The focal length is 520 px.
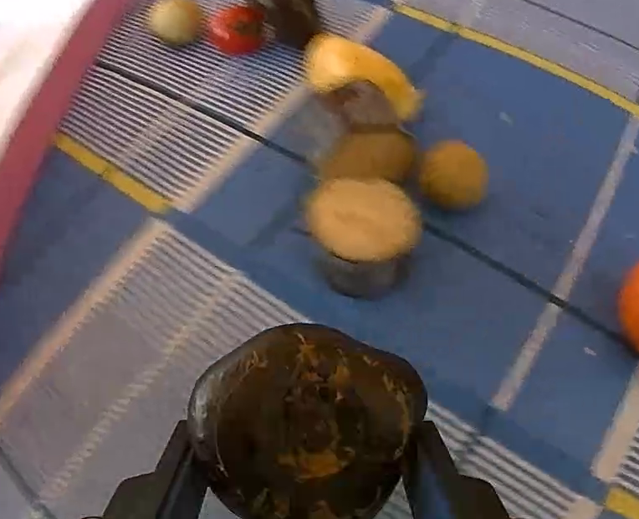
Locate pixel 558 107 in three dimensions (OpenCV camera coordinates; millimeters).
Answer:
(103, -66, 198)

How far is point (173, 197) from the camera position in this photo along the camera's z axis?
19.4cm

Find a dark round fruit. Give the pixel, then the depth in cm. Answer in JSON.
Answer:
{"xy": [307, 426], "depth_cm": 10.4}

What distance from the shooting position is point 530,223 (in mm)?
173

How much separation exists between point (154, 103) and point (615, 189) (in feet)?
0.67

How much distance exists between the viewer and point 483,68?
0.21 metres

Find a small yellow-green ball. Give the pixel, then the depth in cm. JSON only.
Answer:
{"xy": [452, 174], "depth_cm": 16.5}

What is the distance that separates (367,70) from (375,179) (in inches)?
1.77

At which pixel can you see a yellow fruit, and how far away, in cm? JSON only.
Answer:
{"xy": [357, 66], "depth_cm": 18.3}

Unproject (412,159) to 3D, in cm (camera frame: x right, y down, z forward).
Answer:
(3.2, -3.4, 17.0)

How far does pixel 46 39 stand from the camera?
0.27 metres

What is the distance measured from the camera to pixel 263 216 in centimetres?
18.5

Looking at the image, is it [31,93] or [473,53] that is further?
[473,53]

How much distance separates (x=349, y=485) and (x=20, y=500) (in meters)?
0.12

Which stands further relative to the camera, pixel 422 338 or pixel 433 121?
pixel 433 121

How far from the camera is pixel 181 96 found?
0.22 metres

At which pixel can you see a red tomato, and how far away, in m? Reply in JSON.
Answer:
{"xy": [236, 28], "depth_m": 0.217}

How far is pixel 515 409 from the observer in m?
0.14

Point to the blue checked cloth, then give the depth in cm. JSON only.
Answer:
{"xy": [608, 112], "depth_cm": 19.4}

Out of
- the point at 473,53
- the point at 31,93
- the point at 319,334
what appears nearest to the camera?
the point at 319,334

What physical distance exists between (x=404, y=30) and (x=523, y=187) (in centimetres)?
10.5

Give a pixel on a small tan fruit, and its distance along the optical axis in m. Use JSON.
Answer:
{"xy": [175, 19], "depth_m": 0.229}

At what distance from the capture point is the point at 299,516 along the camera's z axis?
0.326ft
